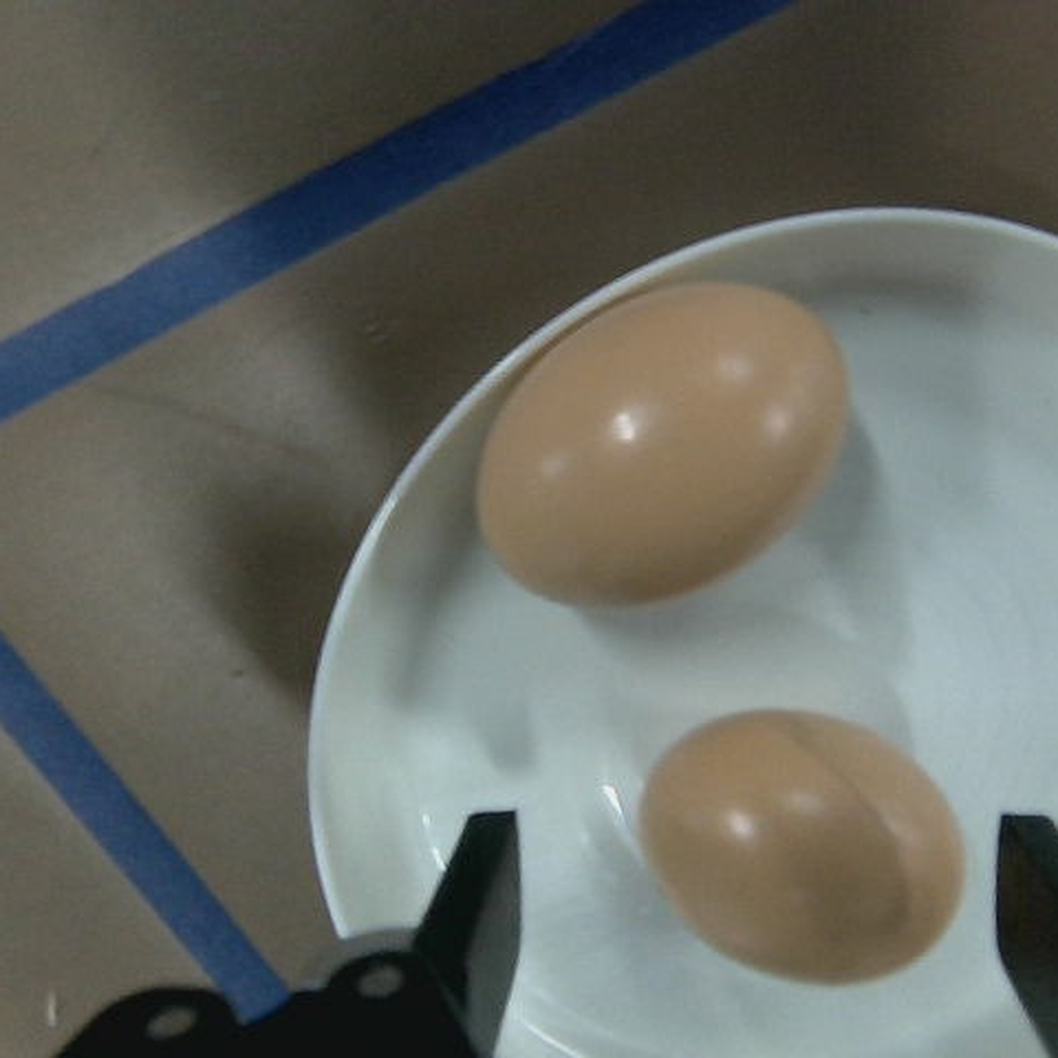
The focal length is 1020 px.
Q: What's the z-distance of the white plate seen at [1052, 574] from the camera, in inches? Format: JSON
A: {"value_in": 7.5}
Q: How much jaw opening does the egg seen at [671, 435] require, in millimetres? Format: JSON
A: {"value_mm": 58}
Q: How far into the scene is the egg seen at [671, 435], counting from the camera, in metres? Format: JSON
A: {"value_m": 0.140}
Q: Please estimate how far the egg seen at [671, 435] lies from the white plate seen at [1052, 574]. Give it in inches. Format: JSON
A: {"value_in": 3.6}
